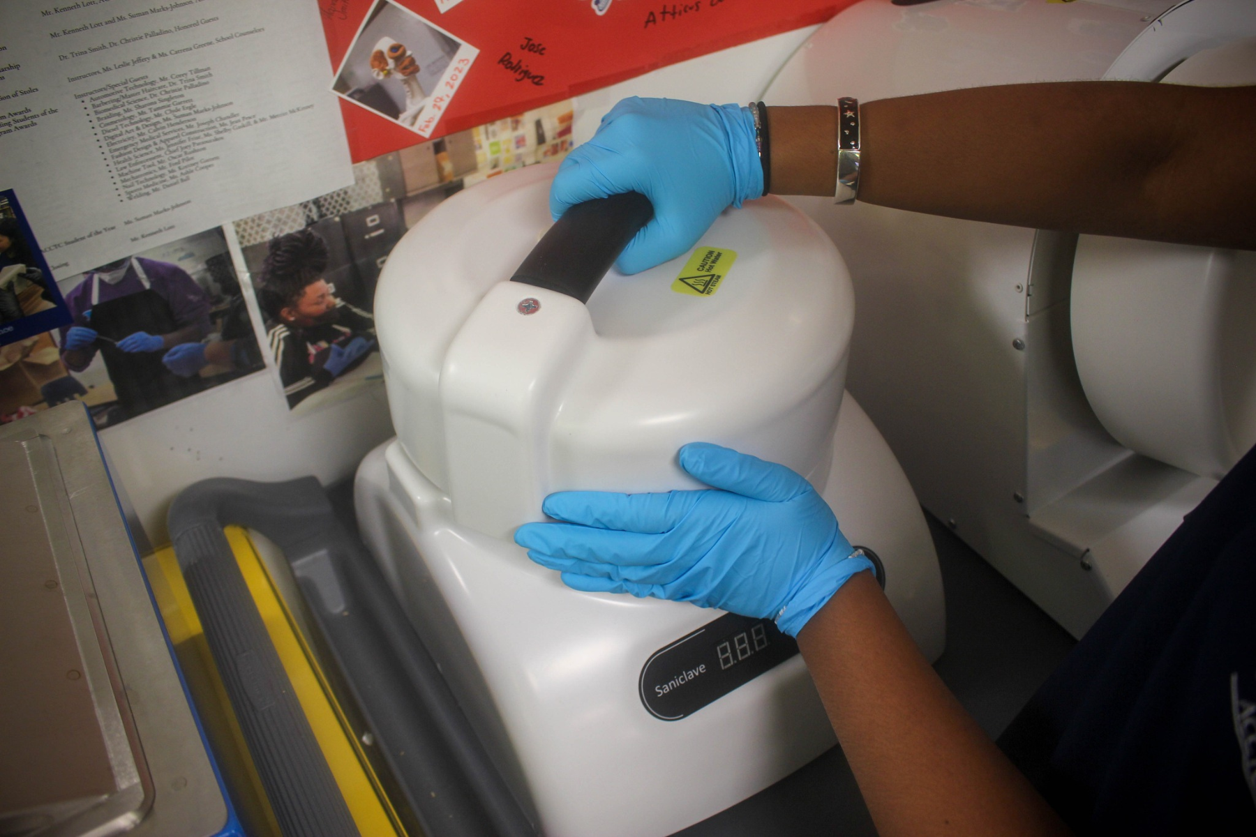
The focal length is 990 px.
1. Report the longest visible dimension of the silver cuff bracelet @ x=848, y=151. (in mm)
roughly 62 millimeters
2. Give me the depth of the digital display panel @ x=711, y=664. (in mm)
roughly 538 millimeters
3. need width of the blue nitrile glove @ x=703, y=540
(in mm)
roughly 82 millimeters
